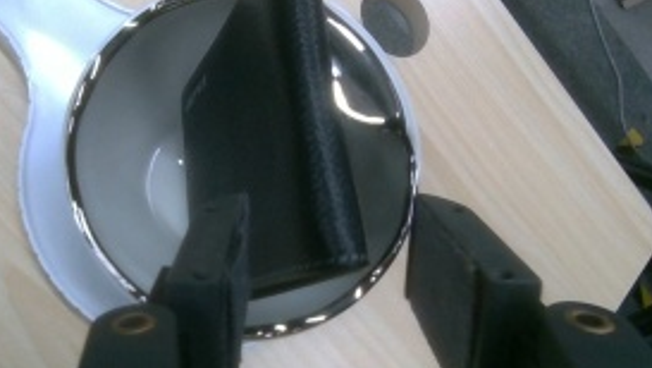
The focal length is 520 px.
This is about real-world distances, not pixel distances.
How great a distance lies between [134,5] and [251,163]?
154 millimetres

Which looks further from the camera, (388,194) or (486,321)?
(388,194)

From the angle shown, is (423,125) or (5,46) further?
(423,125)

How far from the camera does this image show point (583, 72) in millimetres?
1467

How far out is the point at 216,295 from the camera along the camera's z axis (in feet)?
0.234

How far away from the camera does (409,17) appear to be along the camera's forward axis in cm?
35.2

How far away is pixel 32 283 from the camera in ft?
0.738

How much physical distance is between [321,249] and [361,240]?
1.0 centimetres

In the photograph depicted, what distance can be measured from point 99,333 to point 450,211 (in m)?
0.062

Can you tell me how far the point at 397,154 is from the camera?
0.182 m

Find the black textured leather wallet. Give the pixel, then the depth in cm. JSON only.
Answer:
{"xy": [285, 115], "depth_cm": 14.2}

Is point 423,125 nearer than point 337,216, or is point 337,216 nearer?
point 337,216

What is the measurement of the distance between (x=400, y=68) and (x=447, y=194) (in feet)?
0.278

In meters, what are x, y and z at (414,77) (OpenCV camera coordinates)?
(0.055, -0.067, 0.337)

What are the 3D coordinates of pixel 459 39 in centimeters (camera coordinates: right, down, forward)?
(8.8, -9.6, 35.8)

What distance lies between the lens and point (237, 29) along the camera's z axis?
6.79 inches

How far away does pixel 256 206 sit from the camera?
16.0 centimetres

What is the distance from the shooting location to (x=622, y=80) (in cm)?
152.9
